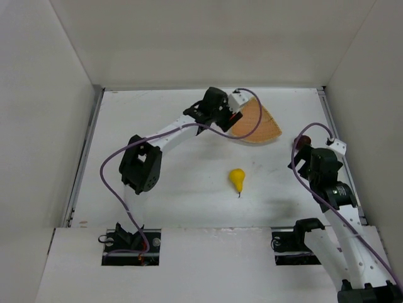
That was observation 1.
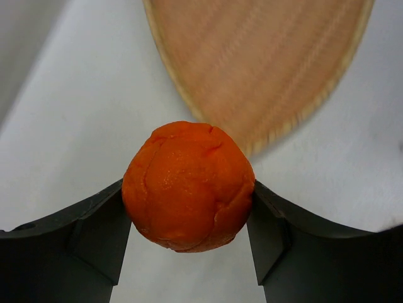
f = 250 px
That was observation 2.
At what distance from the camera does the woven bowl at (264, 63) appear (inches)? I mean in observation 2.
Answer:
Around 10.3 inches.
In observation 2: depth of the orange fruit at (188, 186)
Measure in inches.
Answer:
Around 3.9 inches.
